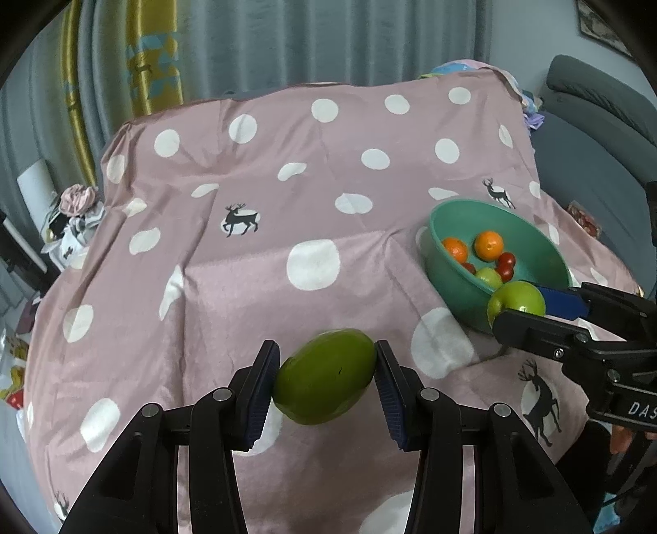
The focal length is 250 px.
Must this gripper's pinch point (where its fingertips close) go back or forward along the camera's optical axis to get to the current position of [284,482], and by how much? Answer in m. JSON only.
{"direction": "forward", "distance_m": 0.023}

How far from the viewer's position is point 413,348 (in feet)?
0.783

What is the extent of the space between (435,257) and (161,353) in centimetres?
30.0

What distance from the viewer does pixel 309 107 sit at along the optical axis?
0.508 metres

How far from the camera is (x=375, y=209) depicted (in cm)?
42.4

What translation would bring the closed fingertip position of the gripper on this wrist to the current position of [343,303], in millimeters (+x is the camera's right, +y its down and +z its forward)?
(20, -9, 154)

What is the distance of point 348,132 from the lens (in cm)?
54.0

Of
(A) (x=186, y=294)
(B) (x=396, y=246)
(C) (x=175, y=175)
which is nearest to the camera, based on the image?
(A) (x=186, y=294)

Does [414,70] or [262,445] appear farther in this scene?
[414,70]

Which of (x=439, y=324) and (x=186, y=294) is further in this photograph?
(x=186, y=294)

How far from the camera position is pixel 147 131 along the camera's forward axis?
41.7cm

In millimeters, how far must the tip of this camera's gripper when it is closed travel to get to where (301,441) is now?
114

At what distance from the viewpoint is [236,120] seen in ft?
1.550

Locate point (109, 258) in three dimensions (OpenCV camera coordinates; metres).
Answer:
(-0.392, -0.041, 0.333)

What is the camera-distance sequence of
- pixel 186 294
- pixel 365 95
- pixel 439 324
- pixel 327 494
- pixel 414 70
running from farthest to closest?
pixel 414 70, pixel 365 95, pixel 186 294, pixel 439 324, pixel 327 494

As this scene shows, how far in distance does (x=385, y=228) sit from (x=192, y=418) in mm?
371

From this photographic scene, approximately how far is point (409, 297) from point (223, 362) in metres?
0.208

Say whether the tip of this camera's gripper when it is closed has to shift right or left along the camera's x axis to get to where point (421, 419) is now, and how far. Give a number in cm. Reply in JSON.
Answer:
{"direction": "right", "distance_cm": 3.1}

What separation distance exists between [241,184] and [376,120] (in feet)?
1.215

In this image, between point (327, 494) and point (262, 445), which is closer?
point (327, 494)

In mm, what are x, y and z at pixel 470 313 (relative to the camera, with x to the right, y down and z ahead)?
(150, 34, 232)

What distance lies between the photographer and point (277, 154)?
53.0 cm

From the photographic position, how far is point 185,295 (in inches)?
10.47

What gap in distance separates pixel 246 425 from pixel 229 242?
32.9cm

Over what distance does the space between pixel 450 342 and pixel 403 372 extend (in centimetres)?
15.7

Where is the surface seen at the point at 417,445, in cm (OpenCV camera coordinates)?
(2.8, 5.1, 6.3)

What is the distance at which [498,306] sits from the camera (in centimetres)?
11.1
